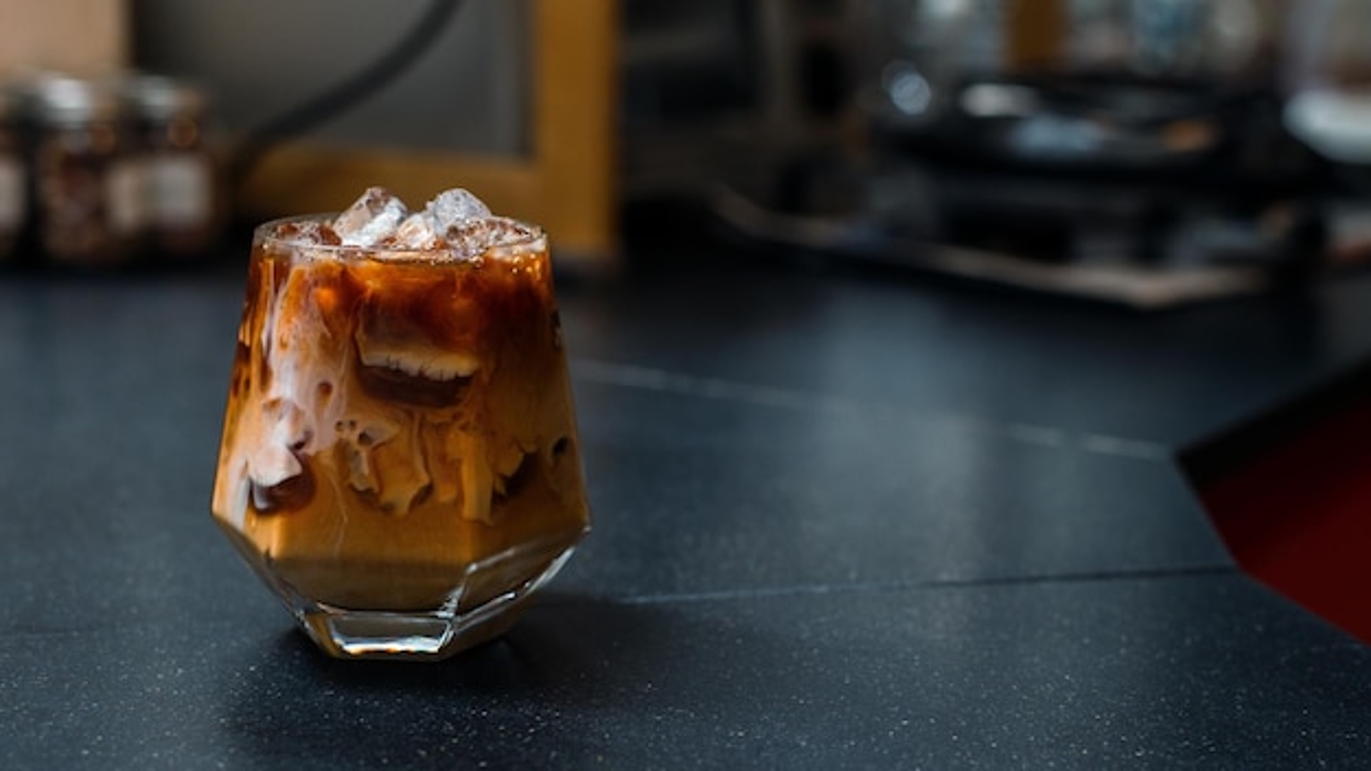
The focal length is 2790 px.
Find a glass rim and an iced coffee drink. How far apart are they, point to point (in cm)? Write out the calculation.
Glass rim: pixel (397, 250), depth ≈ 61.8 cm
Iced coffee drink: pixel (401, 426), depth ≈ 61.7 cm
Difference across the image ≈ 3.9 cm
Depth difference = 61.8 - 61.7 = 0.1 cm
Distance = √(difference across the image² + depth difference²) = √(3.9² + 0.1²) = 3.9 cm
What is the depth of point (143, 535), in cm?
74.9
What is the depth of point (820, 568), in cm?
74.0
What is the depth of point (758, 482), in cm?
83.8
